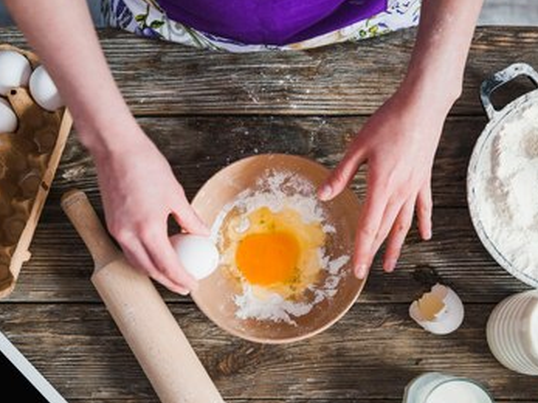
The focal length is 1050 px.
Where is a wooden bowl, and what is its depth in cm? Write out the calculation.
Pixel: (335, 247)
Edges: (270, 154), (284, 343)
Size in pixels = √((284 − 270)² + (343 − 154)²) = 190 px
True size ≈ 19.2 cm
Depth = focal length × true size ÷ size in pixels = 1050 × 19.2 ÷ 190 = 106.1 cm
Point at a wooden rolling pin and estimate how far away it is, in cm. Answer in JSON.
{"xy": [172, 368], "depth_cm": 101.2}
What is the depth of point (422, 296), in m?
1.068
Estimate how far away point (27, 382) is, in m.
1.025
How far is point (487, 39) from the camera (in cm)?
109.1
